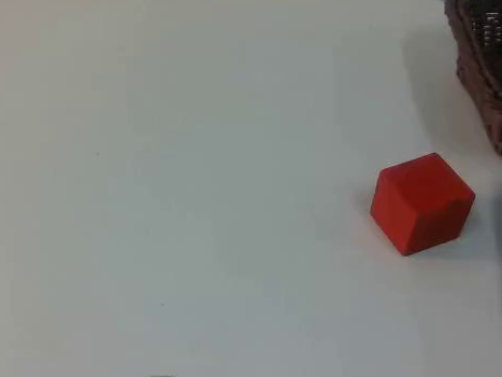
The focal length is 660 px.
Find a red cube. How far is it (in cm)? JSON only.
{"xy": [420, 203], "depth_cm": 46.5}
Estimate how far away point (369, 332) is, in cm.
45.6
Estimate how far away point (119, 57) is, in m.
0.672
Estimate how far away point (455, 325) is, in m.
0.457
